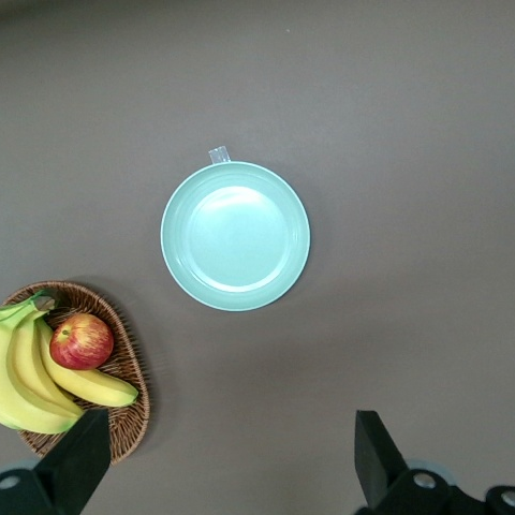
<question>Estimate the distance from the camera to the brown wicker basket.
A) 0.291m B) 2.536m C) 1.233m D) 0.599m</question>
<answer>D</answer>
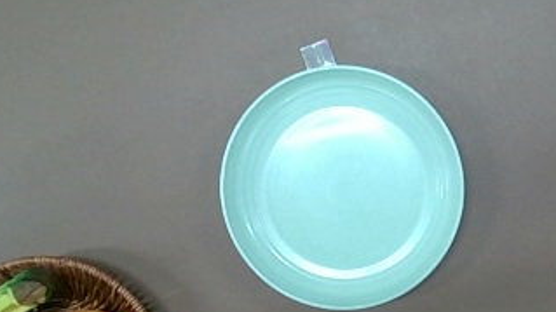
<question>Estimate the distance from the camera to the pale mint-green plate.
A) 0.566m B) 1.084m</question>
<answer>A</answer>
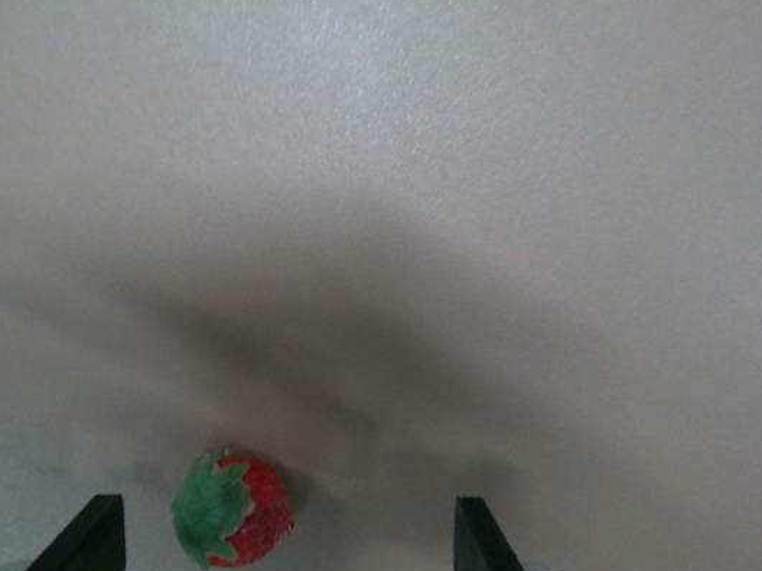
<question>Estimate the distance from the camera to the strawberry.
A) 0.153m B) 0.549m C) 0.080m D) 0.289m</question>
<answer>A</answer>
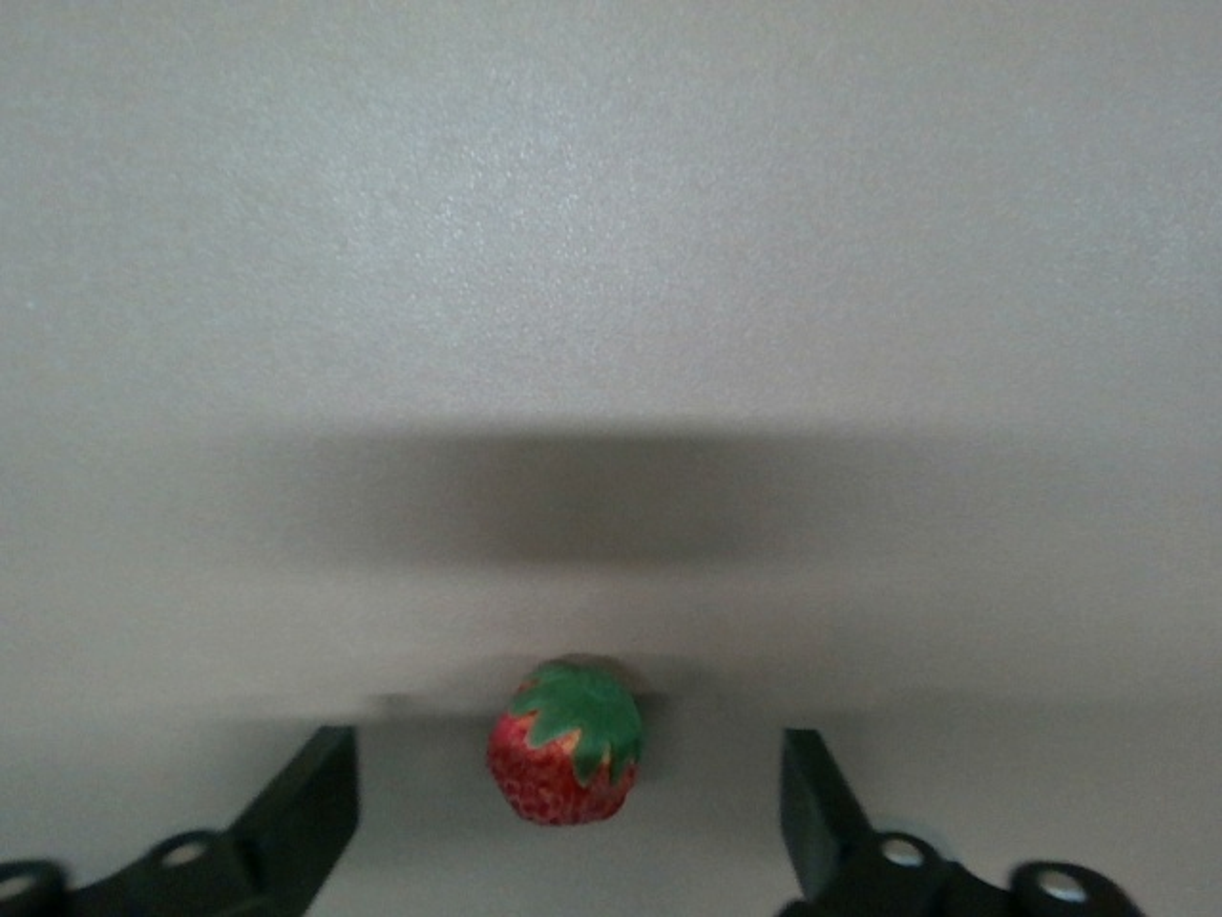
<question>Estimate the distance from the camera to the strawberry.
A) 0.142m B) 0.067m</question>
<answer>A</answer>
